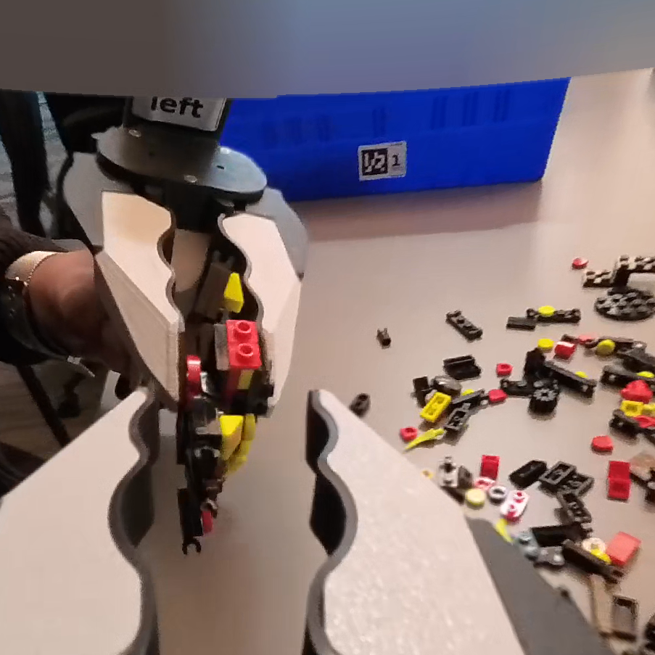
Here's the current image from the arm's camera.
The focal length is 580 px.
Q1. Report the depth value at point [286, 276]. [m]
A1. roughly 0.218 m

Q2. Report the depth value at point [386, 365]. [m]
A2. roughly 0.362 m

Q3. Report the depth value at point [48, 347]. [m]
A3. roughly 0.313 m

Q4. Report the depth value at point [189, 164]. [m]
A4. roughly 0.257 m

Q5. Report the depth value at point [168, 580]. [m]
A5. roughly 0.239 m

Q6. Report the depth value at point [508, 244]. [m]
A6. roughly 0.474 m

